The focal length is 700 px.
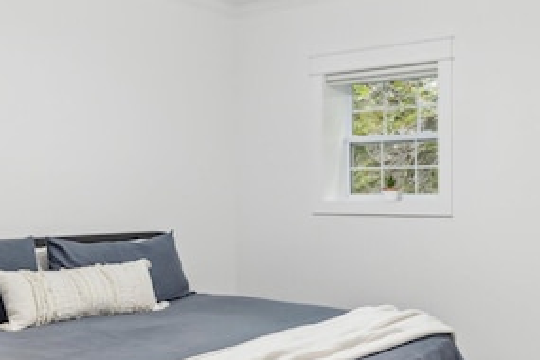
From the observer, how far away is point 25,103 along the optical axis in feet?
13.2

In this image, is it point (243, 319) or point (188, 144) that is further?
point (188, 144)

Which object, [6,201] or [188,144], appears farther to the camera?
[188,144]

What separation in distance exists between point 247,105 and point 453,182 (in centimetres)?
178

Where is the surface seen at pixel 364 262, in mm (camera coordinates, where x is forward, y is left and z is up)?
(4554, -629, -545)

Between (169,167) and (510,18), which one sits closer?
(510,18)

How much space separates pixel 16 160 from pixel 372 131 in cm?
226

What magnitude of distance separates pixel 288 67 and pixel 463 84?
4.47 ft

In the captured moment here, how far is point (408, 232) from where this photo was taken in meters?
4.34

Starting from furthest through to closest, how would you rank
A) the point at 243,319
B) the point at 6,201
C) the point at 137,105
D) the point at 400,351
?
the point at 137,105 → the point at 6,201 → the point at 243,319 → the point at 400,351

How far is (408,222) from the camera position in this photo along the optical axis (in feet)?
14.3

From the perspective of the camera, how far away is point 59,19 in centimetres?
420

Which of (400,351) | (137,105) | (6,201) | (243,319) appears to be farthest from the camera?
(137,105)

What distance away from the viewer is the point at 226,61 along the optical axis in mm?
5271

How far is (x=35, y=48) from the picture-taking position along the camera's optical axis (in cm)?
407

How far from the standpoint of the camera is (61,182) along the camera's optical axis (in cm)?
418

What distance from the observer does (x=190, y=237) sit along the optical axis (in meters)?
4.94

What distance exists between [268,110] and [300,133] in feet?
1.14

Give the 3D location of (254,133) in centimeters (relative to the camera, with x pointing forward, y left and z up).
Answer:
(519, 10, 34)

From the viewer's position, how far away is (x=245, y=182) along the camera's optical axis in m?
5.22

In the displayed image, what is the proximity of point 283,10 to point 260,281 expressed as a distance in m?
1.95

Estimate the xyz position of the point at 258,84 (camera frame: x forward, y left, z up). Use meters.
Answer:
(5.18, 0.07, 0.70)

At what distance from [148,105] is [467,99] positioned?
2.05m
